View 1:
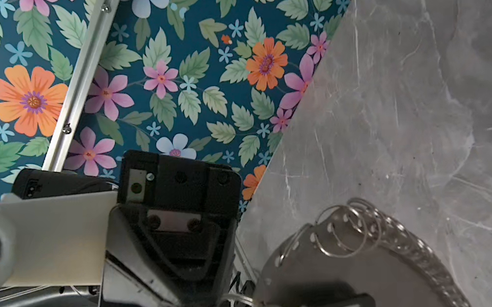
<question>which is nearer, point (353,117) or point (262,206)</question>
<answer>point (353,117)</answer>
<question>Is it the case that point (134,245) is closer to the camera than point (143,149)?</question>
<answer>yes</answer>
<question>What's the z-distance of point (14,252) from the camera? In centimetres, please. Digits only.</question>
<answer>16.0</answer>
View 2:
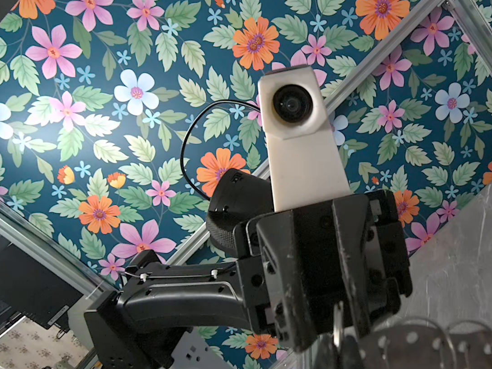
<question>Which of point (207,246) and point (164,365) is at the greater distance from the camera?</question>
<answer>point (207,246)</answer>
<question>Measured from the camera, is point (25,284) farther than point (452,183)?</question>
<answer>yes</answer>
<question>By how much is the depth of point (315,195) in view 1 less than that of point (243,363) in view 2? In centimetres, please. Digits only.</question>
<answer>30.9</answer>
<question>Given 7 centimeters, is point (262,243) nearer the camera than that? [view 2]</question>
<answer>no</answer>
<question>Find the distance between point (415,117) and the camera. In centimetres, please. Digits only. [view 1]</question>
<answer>45.1</answer>
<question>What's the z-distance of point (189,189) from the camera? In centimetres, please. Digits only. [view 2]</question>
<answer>79.2</answer>
